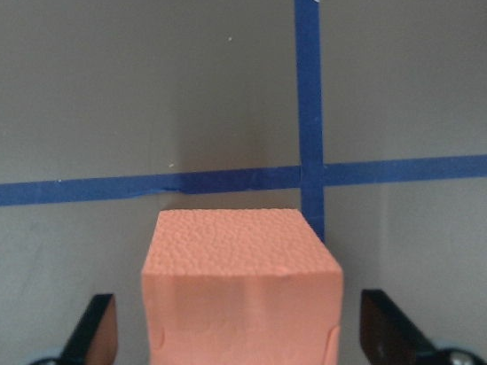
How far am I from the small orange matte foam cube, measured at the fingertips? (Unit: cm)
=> 4.2 centimeters.
